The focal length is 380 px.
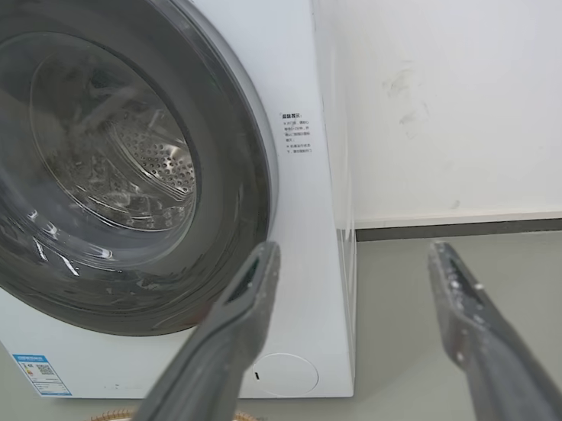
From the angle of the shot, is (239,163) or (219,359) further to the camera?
(239,163)

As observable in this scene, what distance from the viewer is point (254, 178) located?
0.436 m

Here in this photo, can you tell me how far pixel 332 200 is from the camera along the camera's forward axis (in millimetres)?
489

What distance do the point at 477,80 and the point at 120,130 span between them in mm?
848

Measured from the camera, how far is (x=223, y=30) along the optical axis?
0.428 m

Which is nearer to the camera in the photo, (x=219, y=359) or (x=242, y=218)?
(x=219, y=359)

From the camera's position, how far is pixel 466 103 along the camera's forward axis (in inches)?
37.74

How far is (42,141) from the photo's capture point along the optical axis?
585 mm

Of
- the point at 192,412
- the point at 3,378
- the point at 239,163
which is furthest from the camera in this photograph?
the point at 3,378

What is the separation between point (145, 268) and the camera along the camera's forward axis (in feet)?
1.858

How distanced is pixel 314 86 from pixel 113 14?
0.680 ft

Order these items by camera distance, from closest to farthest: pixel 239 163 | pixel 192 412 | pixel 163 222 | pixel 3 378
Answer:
pixel 192 412 → pixel 239 163 → pixel 163 222 → pixel 3 378

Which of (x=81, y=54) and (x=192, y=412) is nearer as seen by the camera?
(x=192, y=412)

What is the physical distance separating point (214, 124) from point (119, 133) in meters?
0.190

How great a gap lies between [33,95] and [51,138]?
0.060 m

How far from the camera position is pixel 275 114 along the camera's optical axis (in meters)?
0.455

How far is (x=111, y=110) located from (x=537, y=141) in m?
1.017

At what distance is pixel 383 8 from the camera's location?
3.011 feet

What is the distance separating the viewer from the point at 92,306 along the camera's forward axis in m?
0.598

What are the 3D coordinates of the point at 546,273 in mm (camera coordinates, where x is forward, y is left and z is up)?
(867, -685, -161)

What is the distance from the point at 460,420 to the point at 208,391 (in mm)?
678

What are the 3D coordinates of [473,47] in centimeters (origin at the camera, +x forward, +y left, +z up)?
(90.1, -48.1, 41.5)

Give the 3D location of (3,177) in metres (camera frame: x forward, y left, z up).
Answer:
(0.594, 0.384, 0.045)
